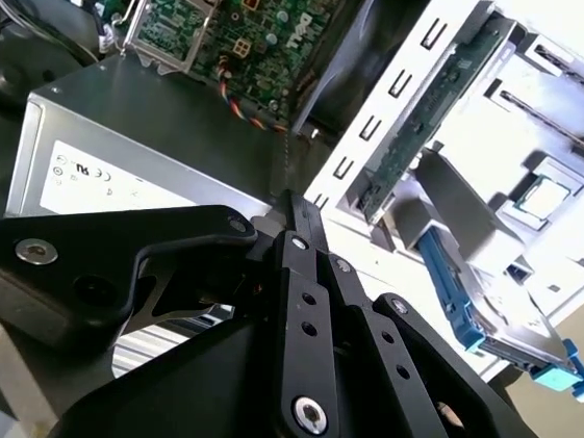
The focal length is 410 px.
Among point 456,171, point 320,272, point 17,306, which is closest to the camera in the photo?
point 17,306

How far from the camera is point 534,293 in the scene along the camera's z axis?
1.521ft

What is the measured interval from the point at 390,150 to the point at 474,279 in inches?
4.85

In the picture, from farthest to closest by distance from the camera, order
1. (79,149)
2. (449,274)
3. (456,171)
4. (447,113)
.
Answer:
(456,171), (449,274), (447,113), (79,149)

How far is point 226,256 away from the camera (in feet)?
0.351

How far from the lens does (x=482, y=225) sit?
0.869 feet

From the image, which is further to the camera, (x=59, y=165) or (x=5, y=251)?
(x=59, y=165)

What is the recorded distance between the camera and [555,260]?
0.440m

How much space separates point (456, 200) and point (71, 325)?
296 millimetres

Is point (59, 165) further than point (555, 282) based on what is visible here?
No

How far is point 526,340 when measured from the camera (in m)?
0.294

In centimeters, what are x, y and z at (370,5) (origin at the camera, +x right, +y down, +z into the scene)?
(3.2, -8.9, 17.4)

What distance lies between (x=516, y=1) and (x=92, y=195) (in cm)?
32.8

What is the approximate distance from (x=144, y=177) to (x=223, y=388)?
0.167 metres

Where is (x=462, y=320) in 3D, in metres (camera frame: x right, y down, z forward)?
(0.115, 0.069, 0.279)

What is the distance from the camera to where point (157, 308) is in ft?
0.317

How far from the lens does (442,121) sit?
0.915 ft

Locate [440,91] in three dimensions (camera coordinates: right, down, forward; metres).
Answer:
(0.107, -0.092, 0.301)

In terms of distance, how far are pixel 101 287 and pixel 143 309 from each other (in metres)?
0.020

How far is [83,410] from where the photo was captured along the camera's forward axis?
0.053 metres

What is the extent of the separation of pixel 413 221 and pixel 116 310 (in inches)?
13.55

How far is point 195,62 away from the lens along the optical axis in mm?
317

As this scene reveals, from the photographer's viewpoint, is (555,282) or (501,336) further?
(555,282)
